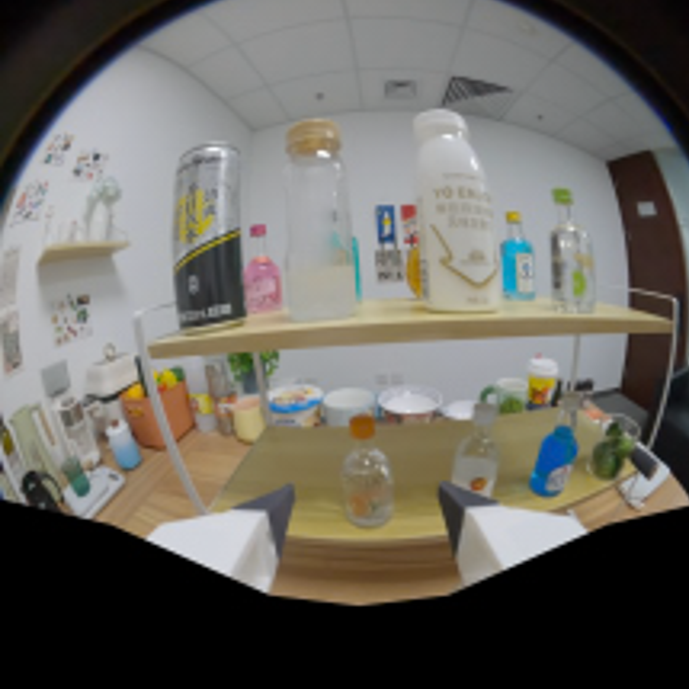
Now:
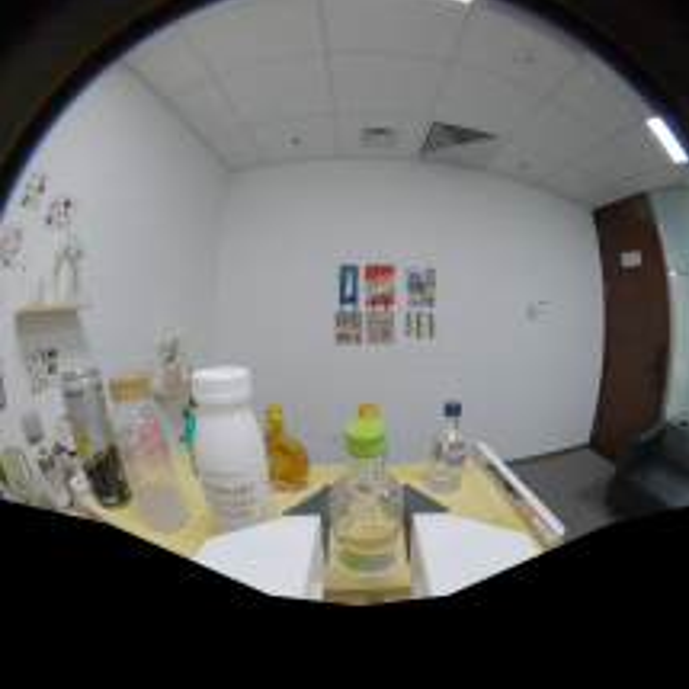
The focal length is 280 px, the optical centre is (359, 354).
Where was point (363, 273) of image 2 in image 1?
[399, 213]
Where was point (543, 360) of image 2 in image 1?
hidden
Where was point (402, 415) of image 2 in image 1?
[446, 352]
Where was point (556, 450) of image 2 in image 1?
[591, 392]
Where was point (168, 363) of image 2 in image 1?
hidden
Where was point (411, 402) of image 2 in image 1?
hidden
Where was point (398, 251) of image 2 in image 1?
hidden
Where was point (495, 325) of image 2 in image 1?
hidden
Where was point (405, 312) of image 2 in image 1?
hidden
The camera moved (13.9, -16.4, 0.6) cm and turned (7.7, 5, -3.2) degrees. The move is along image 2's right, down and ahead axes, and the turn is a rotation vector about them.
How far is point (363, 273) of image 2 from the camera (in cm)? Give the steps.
Match in image 1: (399, 213)
Lens distortion: too large to triangulate
Depth ≈ 191.5 cm
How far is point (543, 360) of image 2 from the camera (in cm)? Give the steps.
Match in image 1: hidden, so can't triangulate
Depth ≈ 200.8 cm
